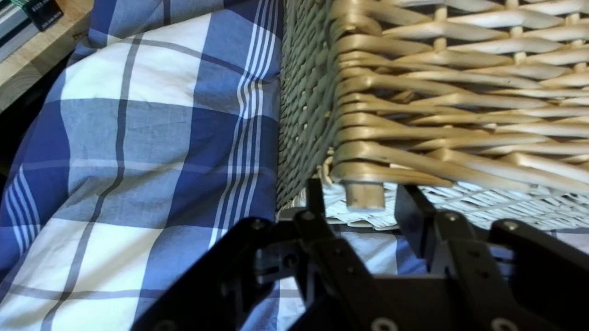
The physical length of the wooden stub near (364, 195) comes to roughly 0.018 m.
